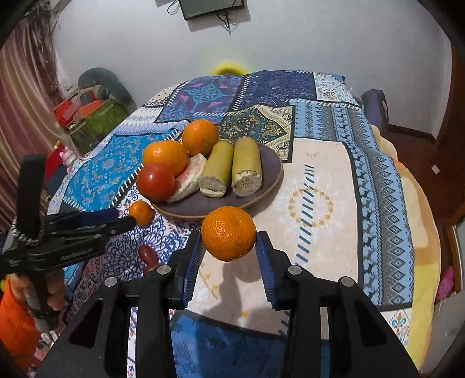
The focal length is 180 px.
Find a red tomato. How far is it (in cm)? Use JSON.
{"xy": [155, 182], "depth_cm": 19.1}
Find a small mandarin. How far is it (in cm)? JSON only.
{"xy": [141, 213], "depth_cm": 21.6}
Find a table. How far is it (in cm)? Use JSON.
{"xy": [363, 174], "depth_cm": 19.3}
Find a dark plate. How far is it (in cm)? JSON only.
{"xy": [273, 171], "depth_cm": 22.2}
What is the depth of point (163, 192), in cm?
19.8
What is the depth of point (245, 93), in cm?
43.2
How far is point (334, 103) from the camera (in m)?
0.316
